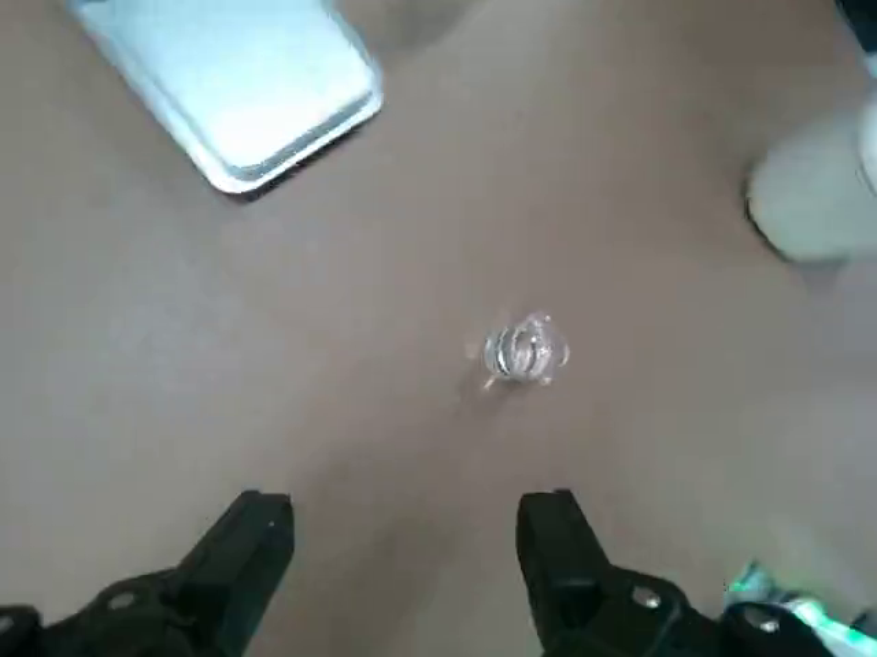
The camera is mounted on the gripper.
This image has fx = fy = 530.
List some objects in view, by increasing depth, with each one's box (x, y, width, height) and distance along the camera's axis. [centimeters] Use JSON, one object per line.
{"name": "silver metal tin", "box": [67, 0, 315, 193], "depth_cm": 37.5}
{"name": "clear glass knob", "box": [484, 312, 85, 73], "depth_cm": 46.5}
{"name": "white bottle", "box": [747, 96, 130, 165], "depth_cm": 50.3}

